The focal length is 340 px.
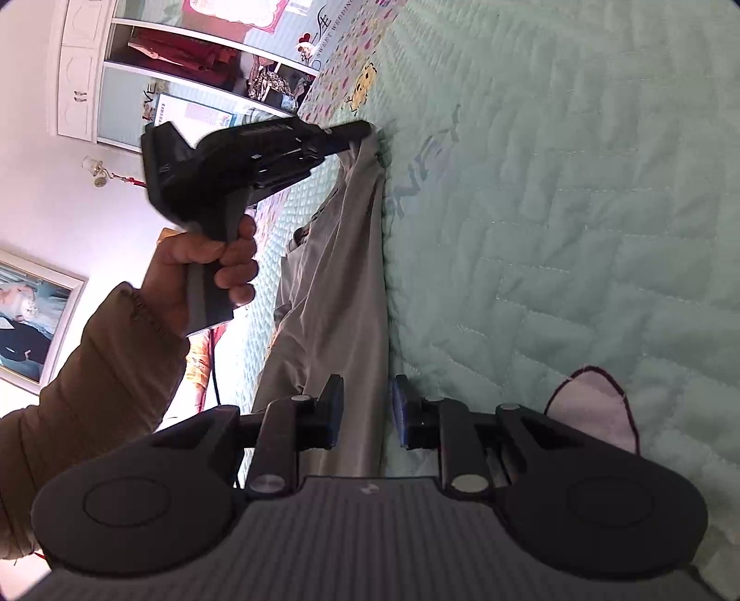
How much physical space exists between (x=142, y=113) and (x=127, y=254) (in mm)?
1107

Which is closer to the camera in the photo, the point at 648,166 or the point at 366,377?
the point at 648,166

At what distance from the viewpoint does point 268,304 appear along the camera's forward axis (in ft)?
1.793

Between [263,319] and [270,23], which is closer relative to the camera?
[263,319]

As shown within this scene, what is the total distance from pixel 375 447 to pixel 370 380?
35 millimetres

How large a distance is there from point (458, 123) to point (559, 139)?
7.9cm

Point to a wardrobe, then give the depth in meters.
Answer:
[139,70], 1.468 meters

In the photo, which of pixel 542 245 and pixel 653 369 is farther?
pixel 542 245

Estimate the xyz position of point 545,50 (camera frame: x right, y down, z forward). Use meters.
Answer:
(0.074, -0.109, 0.103)

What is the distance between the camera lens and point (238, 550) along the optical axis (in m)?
0.040

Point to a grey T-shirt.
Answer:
(338, 287)

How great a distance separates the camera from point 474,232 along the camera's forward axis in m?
0.141

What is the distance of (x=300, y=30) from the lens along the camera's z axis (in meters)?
1.521

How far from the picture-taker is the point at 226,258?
0.195m

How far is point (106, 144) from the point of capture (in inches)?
73.98

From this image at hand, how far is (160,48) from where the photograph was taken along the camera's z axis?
4.619 feet

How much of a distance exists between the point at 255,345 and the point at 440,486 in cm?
55.6

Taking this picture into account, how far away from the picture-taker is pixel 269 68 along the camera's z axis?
171.5 cm

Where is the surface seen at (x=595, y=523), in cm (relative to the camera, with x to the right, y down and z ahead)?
(3.8, 3.8, 4.1)
